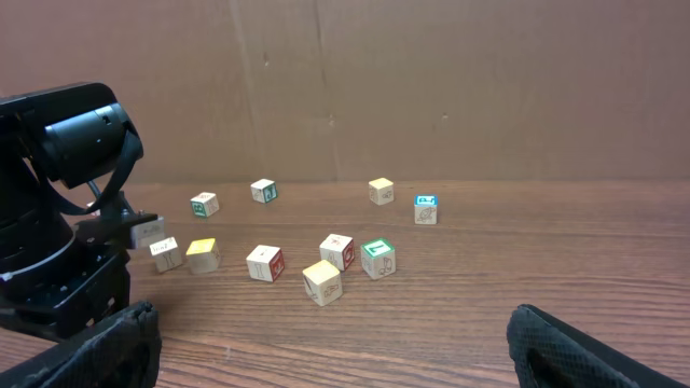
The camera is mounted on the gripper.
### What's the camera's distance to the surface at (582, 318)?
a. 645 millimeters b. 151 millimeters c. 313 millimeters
c

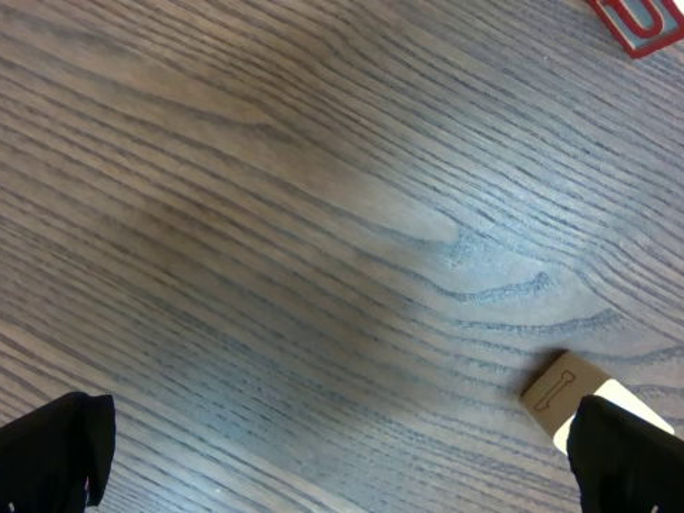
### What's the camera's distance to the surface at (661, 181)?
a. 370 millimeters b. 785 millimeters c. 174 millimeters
c

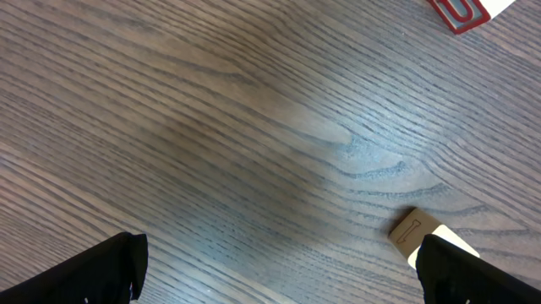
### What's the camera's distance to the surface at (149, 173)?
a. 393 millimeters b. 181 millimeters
b

